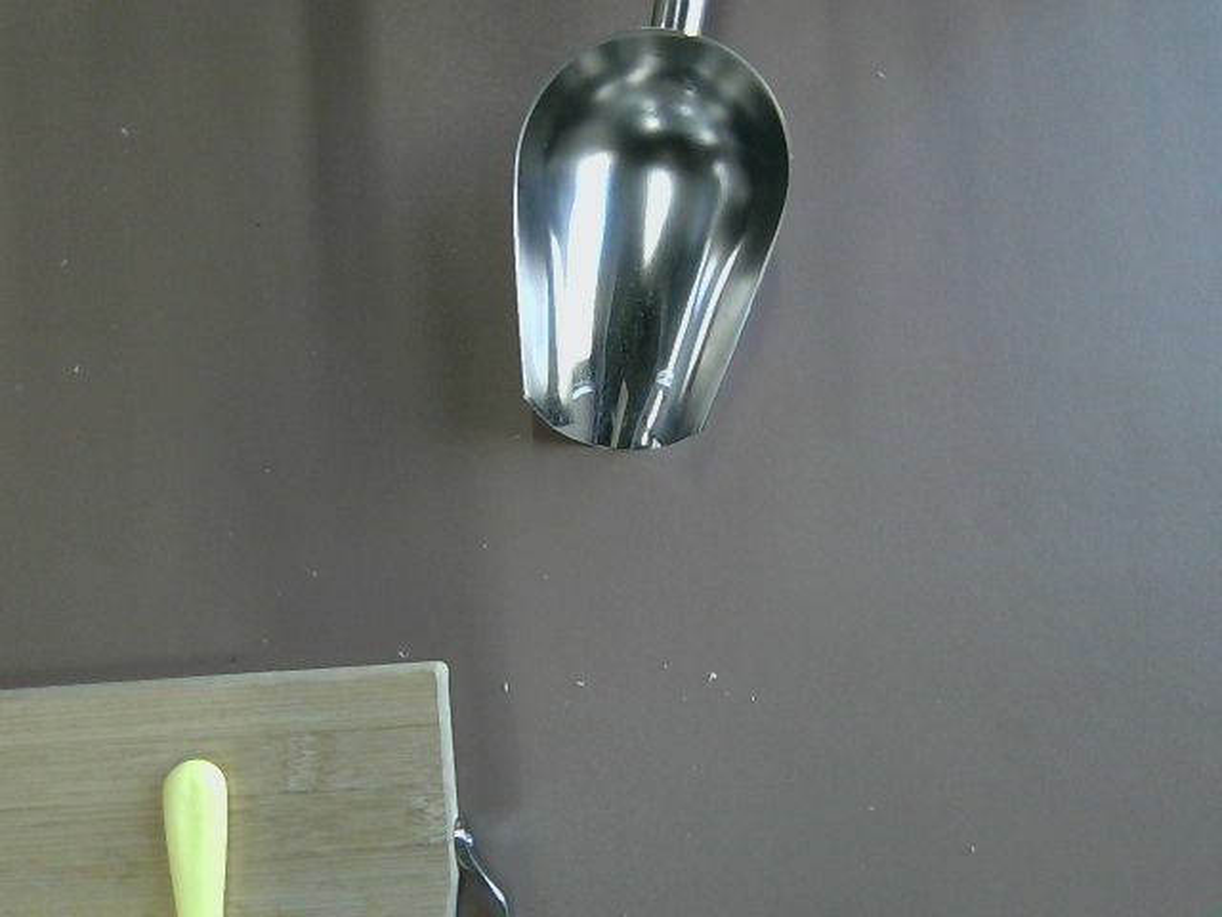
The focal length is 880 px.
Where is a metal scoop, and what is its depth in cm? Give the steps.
Location: (652, 148)
Endpoints: (516, 224), (778, 224)
Size in pixels = 778 - 516 = 262 px
True size: about 9.3 cm
Distance from the camera = focal length * true size / size in pixels = 880 * 9.3 / 262 = 31.2 cm
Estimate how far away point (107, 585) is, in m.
0.34
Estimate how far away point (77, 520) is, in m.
0.34
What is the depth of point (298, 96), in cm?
34.8
